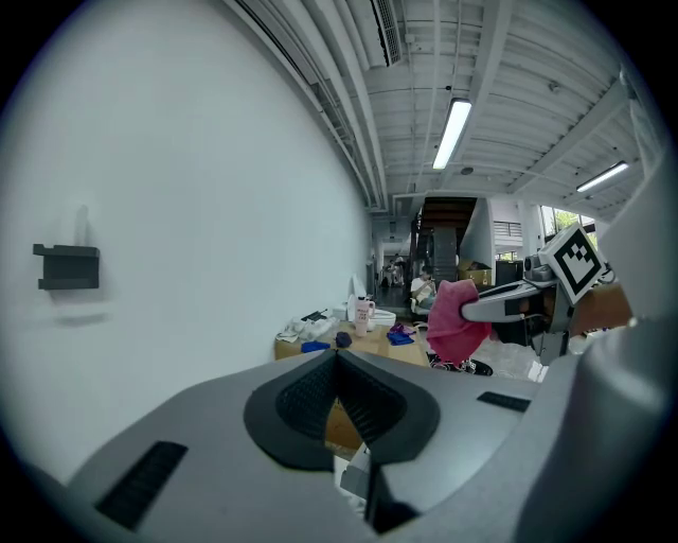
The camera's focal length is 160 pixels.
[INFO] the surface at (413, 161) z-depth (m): 2.089
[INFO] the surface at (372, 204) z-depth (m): 3.173
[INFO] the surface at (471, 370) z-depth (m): 1.057
